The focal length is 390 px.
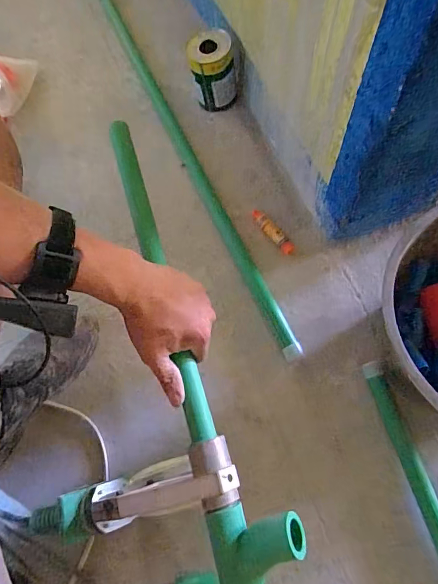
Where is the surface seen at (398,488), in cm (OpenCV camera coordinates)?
(23.4, 25.7, 51.5)

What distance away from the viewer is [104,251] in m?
0.353

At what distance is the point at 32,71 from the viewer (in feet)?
2.601

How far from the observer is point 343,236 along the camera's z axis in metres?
0.613

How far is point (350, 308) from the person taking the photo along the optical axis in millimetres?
613

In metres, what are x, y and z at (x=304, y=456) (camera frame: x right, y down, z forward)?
(0.121, 0.232, 0.557)

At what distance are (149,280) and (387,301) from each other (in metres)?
0.259

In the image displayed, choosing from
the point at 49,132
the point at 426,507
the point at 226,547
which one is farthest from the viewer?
the point at 49,132

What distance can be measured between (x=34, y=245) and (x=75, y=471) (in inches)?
15.78

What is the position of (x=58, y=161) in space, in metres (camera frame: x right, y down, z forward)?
(-0.310, -0.252, 0.762)

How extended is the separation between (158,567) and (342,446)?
29.1 centimetres

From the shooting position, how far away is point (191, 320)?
38.6cm

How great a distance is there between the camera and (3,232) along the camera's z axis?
0.992 ft

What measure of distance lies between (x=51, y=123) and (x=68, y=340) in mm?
453

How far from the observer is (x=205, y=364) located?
24.09 inches

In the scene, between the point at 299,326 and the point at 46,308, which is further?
the point at 299,326

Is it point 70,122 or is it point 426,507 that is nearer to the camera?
point 426,507

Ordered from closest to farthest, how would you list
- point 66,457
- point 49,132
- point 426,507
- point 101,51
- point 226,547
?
point 226,547 < point 426,507 < point 66,457 < point 49,132 < point 101,51

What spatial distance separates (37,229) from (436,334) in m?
0.476

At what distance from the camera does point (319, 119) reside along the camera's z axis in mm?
511

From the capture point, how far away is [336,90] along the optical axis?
1.493 ft

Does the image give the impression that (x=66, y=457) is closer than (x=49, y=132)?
Yes

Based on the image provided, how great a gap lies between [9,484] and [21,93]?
0.695 m
